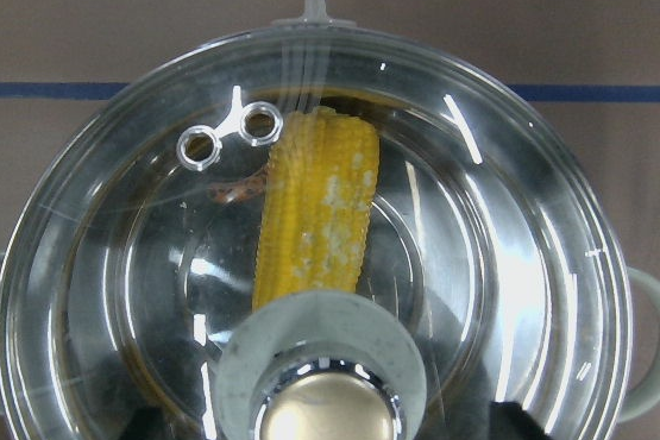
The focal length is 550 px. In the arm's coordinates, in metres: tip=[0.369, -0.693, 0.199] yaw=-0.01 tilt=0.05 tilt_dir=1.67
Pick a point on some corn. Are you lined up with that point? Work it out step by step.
Corn: at (325, 157)
Spot straight below the gripper: (322, 416)
Error right in the image ≈ 0.008 m
Error up in the image ≈ 0.080 m
Image right, in the arm's axes = (cos(yaw), sin(yaw)) = (cos(-0.01), sin(-0.01)) = (1.000, -0.010)
Image up, in the arm's axes = (-sin(yaw), cos(yaw)) = (0.010, 1.000)
Move = error right × image right + error up × image up = 0.008 × (1.000, -0.010) + 0.080 × (0.010, 1.000) = (0.009, 0.080) m
Target = tip + move = (0.369, -0.693) + (0.009, 0.080) = (0.378, -0.613) m
Length of the move = √(0.009² + 0.080²) = 0.081 m
Lined up (within 0.02 m)? 0.081 ≥ 0.02, so no
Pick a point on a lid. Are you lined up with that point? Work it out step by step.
Lid: at (467, 234)
Spot straight below the gripper: (322, 416)
Error right in the image ≈ 0.084 m
Error up in the image ≈ 0.041 m
Image right, in the arm's axes = (cos(yaw), sin(yaw)) = (cos(-0.01), sin(-0.01)) = (1.000, -0.010)
Image up, in the arm's axes = (-sin(yaw), cos(yaw)) = (0.010, 1.000)
Move = error right × image right + error up × image up = 0.084 × (1.000, -0.010) + 0.041 × (0.010, 1.000) = (0.084, 0.040) m
Target = tip + move = (0.369, -0.693) + (0.084, 0.040) = (0.453, -0.653) m
Length of the move = √(0.084² + 0.040²) = 0.093 m
Lined up (within 0.02 m)? 0.093 ≥ 0.02, so no
